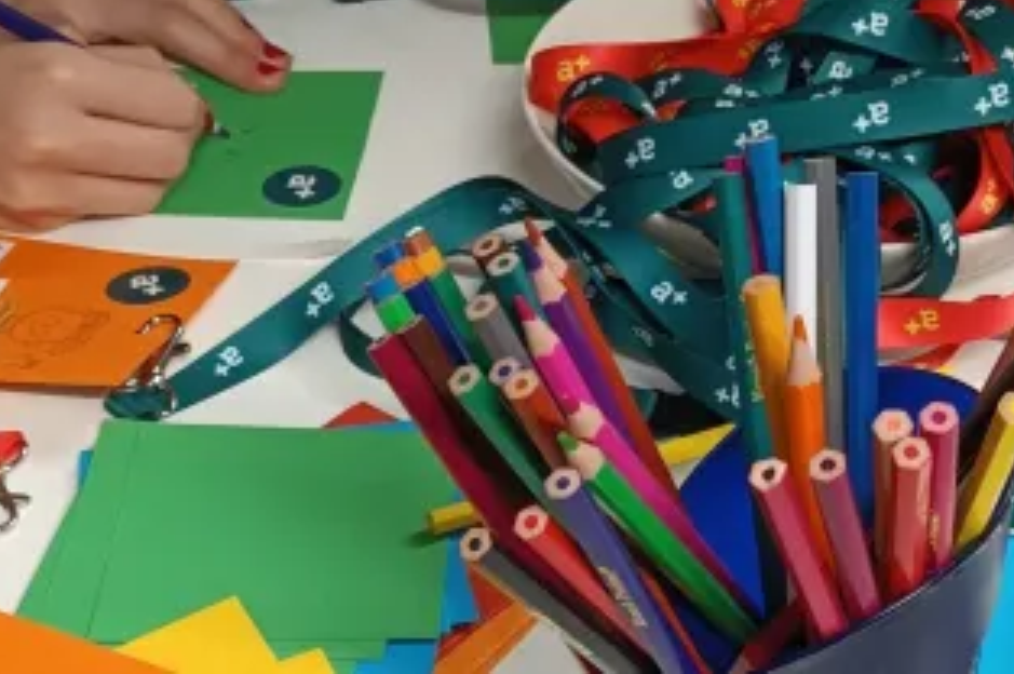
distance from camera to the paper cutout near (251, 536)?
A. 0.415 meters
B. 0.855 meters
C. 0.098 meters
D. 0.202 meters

B

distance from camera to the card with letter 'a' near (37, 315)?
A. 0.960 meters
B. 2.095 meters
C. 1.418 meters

A

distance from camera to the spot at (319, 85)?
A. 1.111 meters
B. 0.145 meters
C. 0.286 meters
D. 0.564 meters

A

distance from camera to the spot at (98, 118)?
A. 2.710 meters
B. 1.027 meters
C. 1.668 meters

B

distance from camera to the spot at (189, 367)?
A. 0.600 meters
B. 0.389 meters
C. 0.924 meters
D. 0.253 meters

C

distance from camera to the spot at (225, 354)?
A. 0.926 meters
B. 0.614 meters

A

